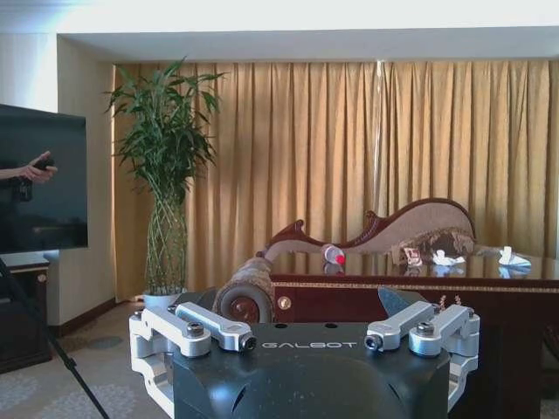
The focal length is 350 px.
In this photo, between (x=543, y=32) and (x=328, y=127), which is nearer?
(x=543, y=32)

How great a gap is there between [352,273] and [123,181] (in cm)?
282.7

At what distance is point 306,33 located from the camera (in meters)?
2.50

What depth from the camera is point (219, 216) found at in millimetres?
3322

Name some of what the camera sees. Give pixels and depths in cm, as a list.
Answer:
- table (349, 302): 113.6 cm
- bottle (332, 253): 132.1 cm

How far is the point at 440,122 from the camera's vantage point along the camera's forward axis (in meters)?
3.21

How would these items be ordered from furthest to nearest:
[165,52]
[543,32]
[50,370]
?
[165,52]
[543,32]
[50,370]

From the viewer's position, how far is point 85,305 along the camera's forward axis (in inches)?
114.73

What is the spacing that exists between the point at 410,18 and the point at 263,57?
122.7cm

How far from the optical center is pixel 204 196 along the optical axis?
3312 millimetres

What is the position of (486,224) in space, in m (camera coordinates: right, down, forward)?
(1.939, 0.101, 3.227)

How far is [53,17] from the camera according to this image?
251.1 centimetres

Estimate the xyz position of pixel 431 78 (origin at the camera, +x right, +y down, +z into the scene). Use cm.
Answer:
(142.0, -127.1, 321.0)

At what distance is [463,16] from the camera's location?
2358 mm

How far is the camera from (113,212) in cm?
330.9

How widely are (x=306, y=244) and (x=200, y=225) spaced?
116.6 centimetres

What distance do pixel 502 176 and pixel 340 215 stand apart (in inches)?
60.94
